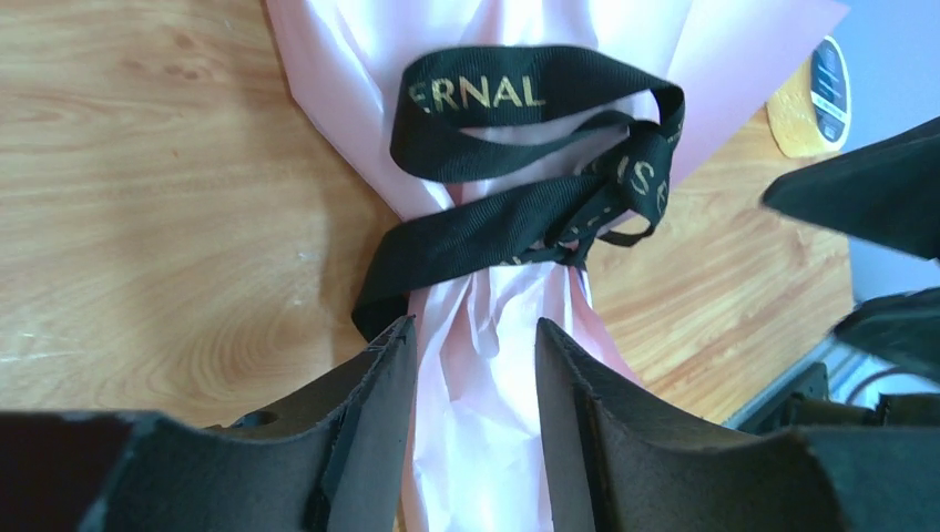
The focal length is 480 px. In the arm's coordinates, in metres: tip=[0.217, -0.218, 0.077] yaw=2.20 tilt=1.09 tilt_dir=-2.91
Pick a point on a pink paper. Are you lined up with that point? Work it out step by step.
Pink paper: at (350, 77)
Where the gripper would land if it went straight down: (429, 322)
Offset right in the picture ≈ -0.035 m
Offset up in the picture ≈ 0.078 m
Picture right, in the arm's axes = (cos(yaw), sin(yaw)) = (cos(2.20), sin(2.20)) = (-0.589, 0.808)
Picture up, in the arm's axes = (-sin(yaw), cos(yaw)) = (-0.808, -0.589)
Move = offset right × picture right + offset up × picture up = -0.035 × (-0.589, 0.808) + 0.078 × (-0.808, -0.589) = (-0.042, -0.074) m
New position = tip + move = (0.217, -0.218) + (-0.042, -0.074) = (0.175, -0.292) m
Distance to move = √((-0.042)² + (-0.074)²) = 0.085 m
Lined up (within 0.02 m)? 0.085 ≥ 0.02, so no
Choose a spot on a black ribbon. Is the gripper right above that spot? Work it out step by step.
Black ribbon: at (474, 85)
Where the gripper would land if it went straight down: (429, 322)
Offset right in the picture ≈ -0.006 m, ignoring height (the point only appears right of the landing spot because of the viewpoint)
Offset up in the picture ≈ 0.074 m
Picture right, in the arm's axes = (cos(yaw), sin(yaw)) = (cos(2.20), sin(2.20)) = (-0.589, 0.808)
Picture up, in the arm's axes = (-sin(yaw), cos(yaw)) = (-0.808, -0.589)
Move = offset right × picture right + offset up × picture up = -0.006 × (-0.589, 0.808) + 0.074 × (-0.808, -0.589) = (-0.056, -0.048) m
New position = tip + move = (0.217, -0.218) + (-0.056, -0.048) = (0.161, -0.266) m
Distance to move = √((-0.056)² + (-0.048)²) = 0.074 m
Lined up (within 0.02 m)? 0.074 ≥ 0.02, so no
